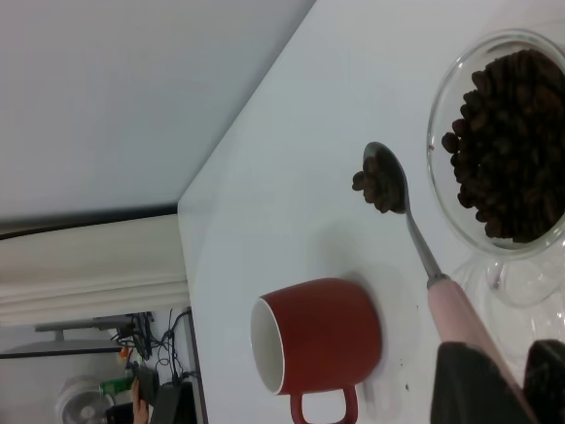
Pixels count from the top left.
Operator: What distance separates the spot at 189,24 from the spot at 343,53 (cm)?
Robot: 15.0 cm
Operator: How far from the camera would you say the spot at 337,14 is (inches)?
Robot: 19.4 in
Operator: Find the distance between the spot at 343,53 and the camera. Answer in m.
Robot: 0.488 m
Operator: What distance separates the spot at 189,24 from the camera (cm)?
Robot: 54.1 cm
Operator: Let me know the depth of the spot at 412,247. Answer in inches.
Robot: 16.6 in
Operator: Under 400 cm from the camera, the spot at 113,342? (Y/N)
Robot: Y
